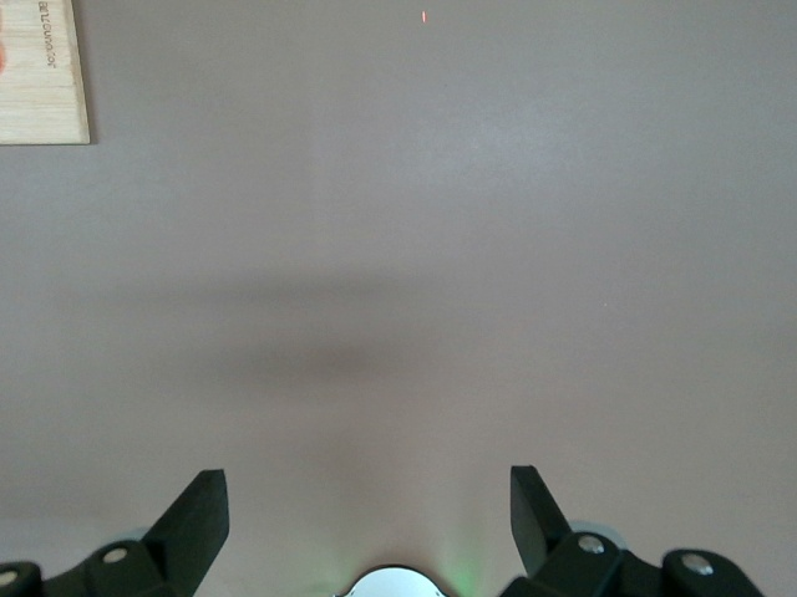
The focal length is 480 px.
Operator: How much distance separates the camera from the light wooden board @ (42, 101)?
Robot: 58.3 cm
